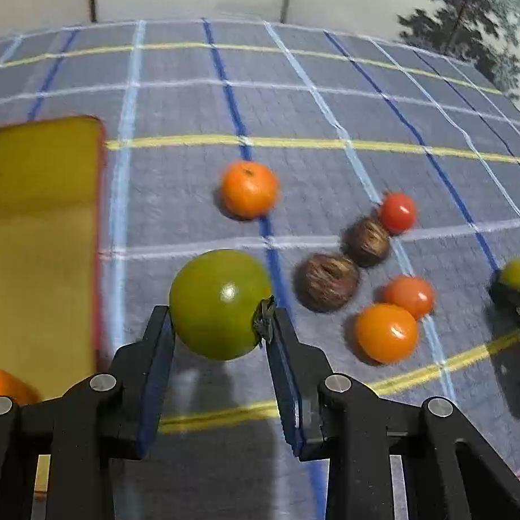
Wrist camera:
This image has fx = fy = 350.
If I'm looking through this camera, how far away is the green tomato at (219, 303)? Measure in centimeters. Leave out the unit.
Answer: 11.6
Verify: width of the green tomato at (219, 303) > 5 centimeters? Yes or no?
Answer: no
